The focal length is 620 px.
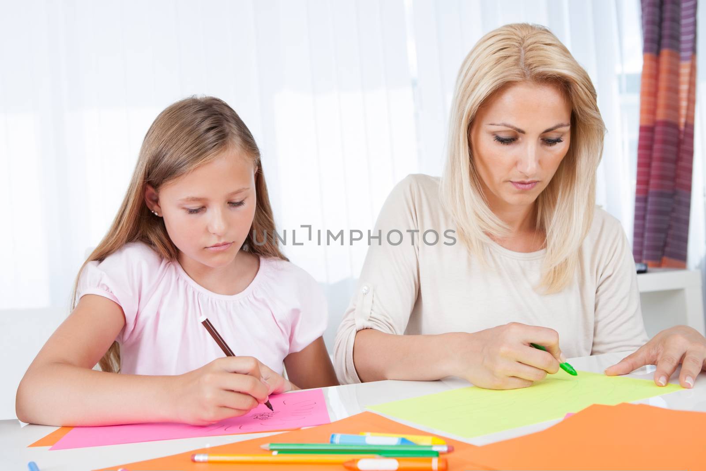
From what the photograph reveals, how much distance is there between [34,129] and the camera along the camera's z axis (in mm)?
2328

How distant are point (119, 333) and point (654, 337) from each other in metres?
0.87

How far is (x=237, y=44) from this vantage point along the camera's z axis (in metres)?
2.45

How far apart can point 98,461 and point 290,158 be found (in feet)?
6.36

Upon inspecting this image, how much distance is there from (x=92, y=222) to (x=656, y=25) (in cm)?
247

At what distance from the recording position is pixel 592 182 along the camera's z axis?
1.19 m

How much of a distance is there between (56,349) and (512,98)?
82cm

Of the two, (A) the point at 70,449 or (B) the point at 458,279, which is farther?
(B) the point at 458,279

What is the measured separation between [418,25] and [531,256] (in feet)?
5.57

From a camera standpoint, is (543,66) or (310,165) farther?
(310,165)

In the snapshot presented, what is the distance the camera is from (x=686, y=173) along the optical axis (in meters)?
2.61

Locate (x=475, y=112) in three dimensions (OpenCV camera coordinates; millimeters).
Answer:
(225, -225, 1127)

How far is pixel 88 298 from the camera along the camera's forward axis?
99 cm

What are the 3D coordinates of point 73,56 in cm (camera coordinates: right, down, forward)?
(-107, -68, 236)

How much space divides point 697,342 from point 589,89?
0.48m

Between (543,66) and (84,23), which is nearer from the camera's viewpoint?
(543,66)

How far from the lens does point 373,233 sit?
1.21 metres

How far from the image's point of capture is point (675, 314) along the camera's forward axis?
224 centimetres

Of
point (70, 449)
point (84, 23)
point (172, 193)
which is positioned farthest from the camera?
point (84, 23)

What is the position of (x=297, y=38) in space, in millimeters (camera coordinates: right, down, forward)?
(-226, -797, 2492)

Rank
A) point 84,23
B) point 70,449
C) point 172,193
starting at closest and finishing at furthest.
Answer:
point 70,449 < point 172,193 < point 84,23

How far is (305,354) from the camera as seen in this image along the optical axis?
1206 millimetres

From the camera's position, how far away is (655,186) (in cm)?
259
